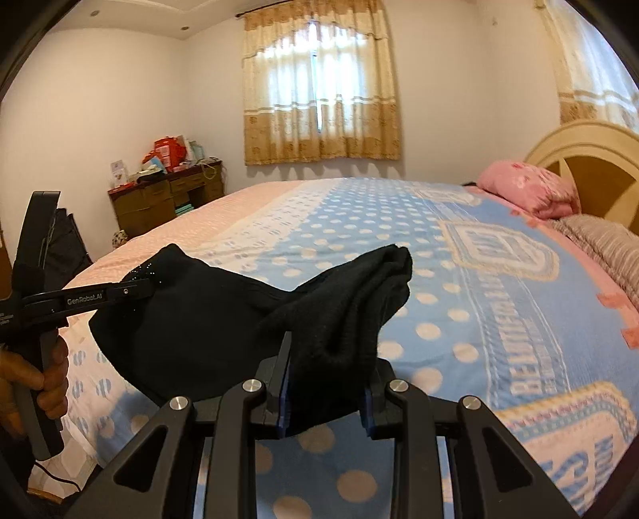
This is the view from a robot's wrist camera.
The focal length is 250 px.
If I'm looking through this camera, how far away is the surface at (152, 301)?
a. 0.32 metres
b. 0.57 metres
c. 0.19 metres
c. 0.19 metres
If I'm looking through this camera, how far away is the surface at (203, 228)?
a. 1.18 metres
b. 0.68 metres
b. 0.68 metres
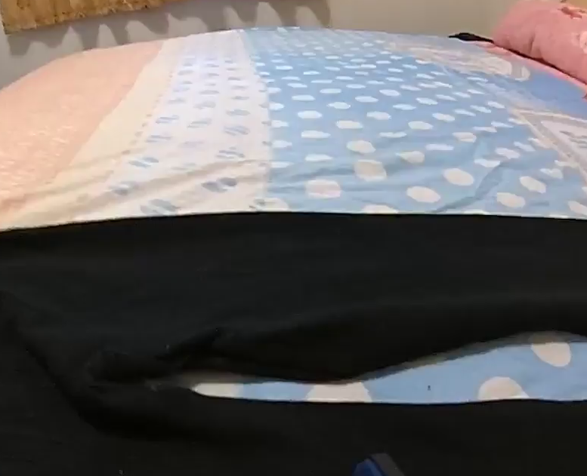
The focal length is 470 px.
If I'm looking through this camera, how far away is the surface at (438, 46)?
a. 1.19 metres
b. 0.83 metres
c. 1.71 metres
a. 1.19 metres
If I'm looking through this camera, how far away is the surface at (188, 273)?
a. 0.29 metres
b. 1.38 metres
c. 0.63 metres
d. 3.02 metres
a. 0.29 metres
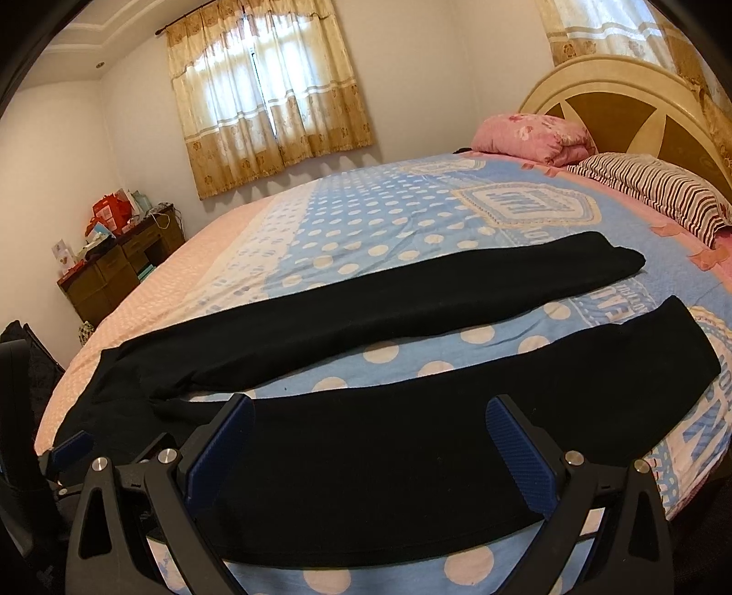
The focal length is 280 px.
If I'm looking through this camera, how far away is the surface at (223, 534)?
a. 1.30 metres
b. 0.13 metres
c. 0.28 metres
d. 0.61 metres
b. 0.13 metres
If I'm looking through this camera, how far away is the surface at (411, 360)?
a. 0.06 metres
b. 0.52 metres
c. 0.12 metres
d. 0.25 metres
d. 0.25 metres
